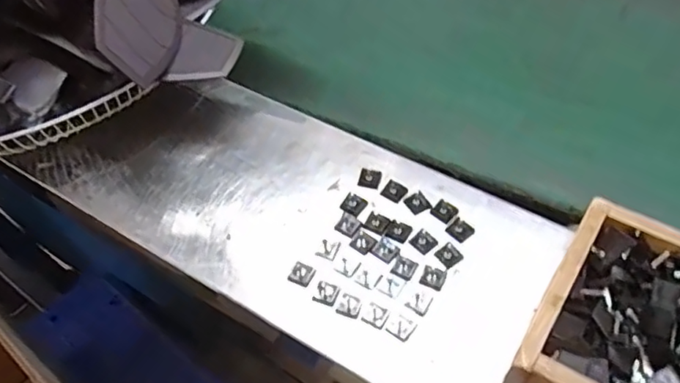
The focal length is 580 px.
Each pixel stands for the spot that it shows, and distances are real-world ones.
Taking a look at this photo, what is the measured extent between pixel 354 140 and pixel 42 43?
0.30 meters

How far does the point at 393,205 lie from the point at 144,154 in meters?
0.26

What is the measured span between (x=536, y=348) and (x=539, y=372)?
0.02 m

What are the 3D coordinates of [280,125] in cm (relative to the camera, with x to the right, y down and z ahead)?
(-5.9, -6.5, 57.5)

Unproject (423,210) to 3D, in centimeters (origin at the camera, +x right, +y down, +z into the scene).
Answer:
(7.3, 1.7, 50.4)

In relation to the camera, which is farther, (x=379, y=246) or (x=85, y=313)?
(x=85, y=313)

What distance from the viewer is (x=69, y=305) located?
106.5cm

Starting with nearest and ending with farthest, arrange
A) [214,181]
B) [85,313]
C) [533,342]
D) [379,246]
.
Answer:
[533,342], [379,246], [214,181], [85,313]

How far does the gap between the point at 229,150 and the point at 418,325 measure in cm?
24.8

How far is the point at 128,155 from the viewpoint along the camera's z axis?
0.59 metres

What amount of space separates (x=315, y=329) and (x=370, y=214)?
0.11 metres

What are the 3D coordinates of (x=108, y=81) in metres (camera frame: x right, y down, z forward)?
(-0.211, -0.100, 0.530)

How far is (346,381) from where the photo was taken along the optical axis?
1.745ft

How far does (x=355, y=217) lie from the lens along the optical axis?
0.50 m

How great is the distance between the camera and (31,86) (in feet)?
1.69

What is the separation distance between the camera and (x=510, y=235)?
489 millimetres

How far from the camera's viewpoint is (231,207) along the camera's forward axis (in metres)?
0.52

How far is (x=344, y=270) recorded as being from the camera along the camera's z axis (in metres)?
0.47

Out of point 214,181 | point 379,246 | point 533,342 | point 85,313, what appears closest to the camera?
point 533,342

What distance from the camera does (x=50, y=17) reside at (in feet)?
1.70

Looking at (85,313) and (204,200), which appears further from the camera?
(85,313)

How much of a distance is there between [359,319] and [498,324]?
0.347ft
